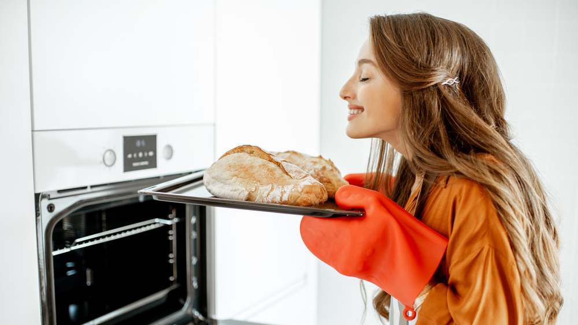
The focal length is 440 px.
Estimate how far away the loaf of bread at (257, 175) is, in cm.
82.5
